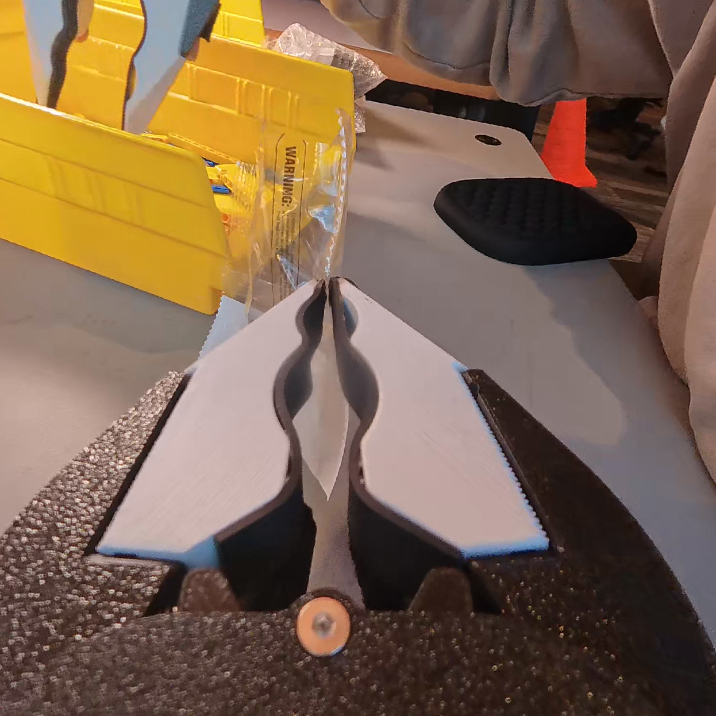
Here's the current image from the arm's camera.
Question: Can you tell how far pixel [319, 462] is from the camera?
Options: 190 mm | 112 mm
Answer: 190 mm

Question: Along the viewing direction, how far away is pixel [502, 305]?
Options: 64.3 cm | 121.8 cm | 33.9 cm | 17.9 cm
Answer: 33.9 cm

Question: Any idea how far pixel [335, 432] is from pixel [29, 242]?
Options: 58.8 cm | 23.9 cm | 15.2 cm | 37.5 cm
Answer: 23.9 cm

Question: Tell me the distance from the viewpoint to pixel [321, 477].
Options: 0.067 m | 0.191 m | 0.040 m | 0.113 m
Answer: 0.191 m

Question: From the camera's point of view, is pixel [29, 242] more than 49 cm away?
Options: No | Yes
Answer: No

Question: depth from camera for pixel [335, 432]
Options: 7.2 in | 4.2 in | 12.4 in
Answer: 7.2 in

